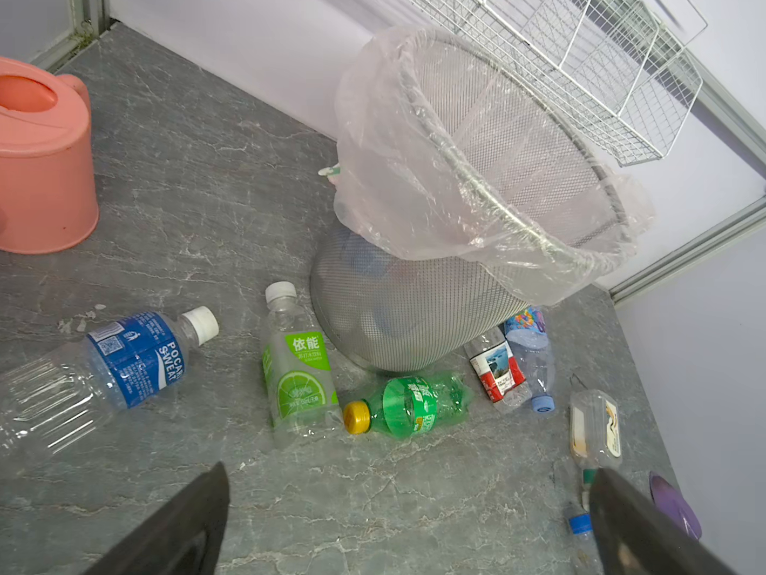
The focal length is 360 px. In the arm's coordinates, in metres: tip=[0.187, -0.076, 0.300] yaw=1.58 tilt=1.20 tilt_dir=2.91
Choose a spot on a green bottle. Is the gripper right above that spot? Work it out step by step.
Green bottle: pixel (412, 405)
Spot straight below the gripper: (203, 558)
Gap right in the picture ≈ 0.160 m
Gap up in the picture ≈ 0.129 m
Picture right, in the arm's axes = (cos(yaw), sin(yaw)) = (cos(1.58), sin(1.58)) = (-0.009, 1.000)
Picture up, in the arm's axes = (-sin(yaw), cos(yaw)) = (-1.000, -0.009)
Move = gap right × picture right + gap up × picture up = 0.160 × (-0.009, 1.000) + 0.129 × (-1.000, -0.009) = (-0.130, 0.159) m
New position = tip + move = (0.187, -0.076) + (-0.130, 0.159) = (0.057, 0.083) m
Length of the move = √((-0.130)² + 0.159²) = 0.205 m
Lined up (within 0.02 m)? 0.205 ≥ 0.02, so no
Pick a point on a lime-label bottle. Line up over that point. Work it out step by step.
Lime-label bottle: pixel (297, 368)
Spot straight below the gripper: (203, 558)
Gap right in the picture ≈ 0.032 m
Gap up in the picture ≈ 0.137 m
Picture right, in the arm's axes = (cos(yaw), sin(yaw)) = (cos(1.58), sin(1.58)) = (-0.009, 1.000)
Picture up, in the arm's axes = (-sin(yaw), cos(yaw)) = (-1.000, -0.009)
Move = gap right × picture right + gap up × picture up = 0.032 × (-0.009, 1.000) + 0.137 × (-1.000, -0.009) = (-0.137, 0.031) m
New position = tip + move = (0.187, -0.076) + (-0.137, 0.031) = (0.050, -0.045) m
Length of the move = √((-0.137)² + 0.031²) = 0.140 m
Lined up before the move (within 0.02 m)? 0.140 ≥ 0.02, so no
